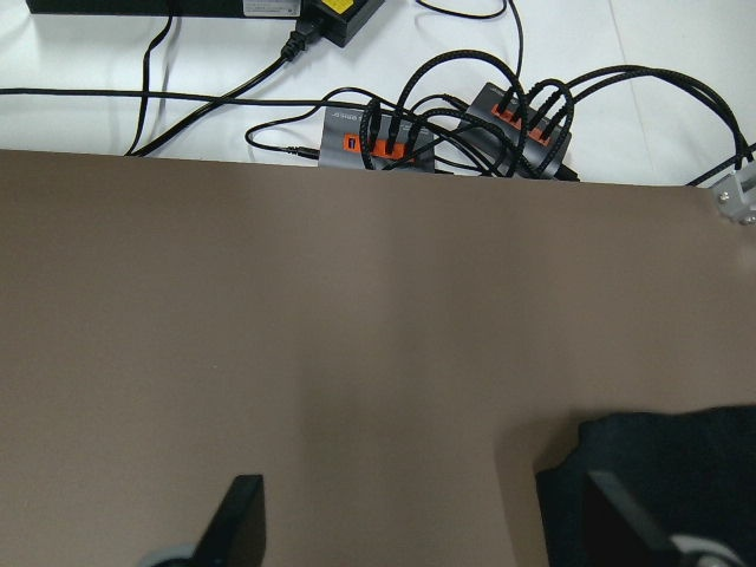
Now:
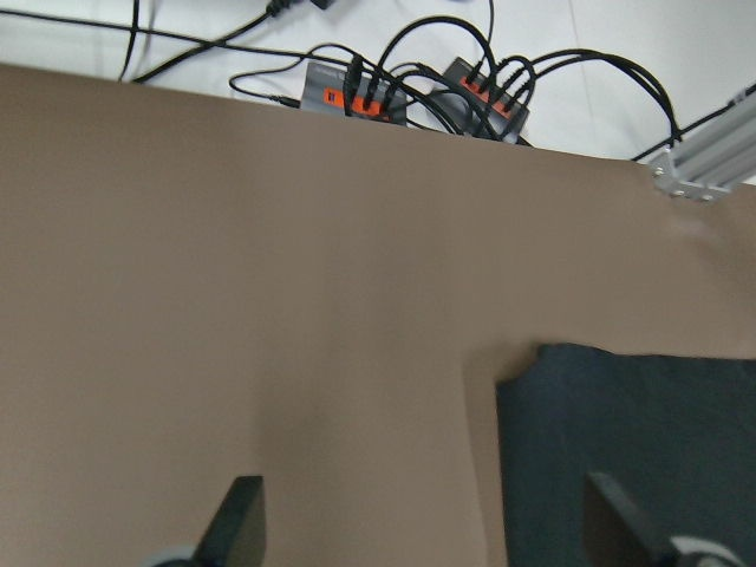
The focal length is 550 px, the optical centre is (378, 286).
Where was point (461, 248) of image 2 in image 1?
[496, 305]
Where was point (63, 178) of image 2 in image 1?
[68, 265]
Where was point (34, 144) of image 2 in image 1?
[39, 231]
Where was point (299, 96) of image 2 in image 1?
[318, 144]
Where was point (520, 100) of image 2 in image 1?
[560, 124]
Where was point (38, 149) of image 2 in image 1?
[43, 236]
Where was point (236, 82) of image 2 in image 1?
[253, 135]
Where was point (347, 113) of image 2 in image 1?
[367, 165]
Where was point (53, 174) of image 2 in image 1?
[58, 261]
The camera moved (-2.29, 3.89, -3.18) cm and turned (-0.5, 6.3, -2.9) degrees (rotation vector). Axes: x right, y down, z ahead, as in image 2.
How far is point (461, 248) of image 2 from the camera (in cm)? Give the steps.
Match in image 1: (496, 305)
Lens distortion: small
Without the rotation = (496, 305) rotated by (0.5, -6.3, 2.9) degrees = (433, 304)
Disparity in y = 304 - 248 = 56 px
Pixels from centre = 304 - 286 = 18 px
Depth = (focal length * move down - pixels from centre * move ahead) / disparity = (550 * 3.89 - 18 * (-3.18)) / 56 = (2139.5 - (-57.24)) / 56 = 2196.74 / 56 = 39.2 cm
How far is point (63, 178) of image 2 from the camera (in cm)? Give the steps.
Match in image 1: (68, 265)
Lens distortion: small
Without the rotation = (68, 265) rotated by (0.5, -6.3, 2.9) degrees = (-16, 240)
Disparity in x = -16 - 63 = -79 px
Pixels from centre = -16 - 378 = -394 px
Depth = (focal length * move right - pixels from centre * move ahead) / disparity = (550 * (-2.29) - (-394) * (-3.18)) / (-79) = (-1259.5 - 1252.92) / (-79) = -2512.42 / (-79) = 31.8 cm
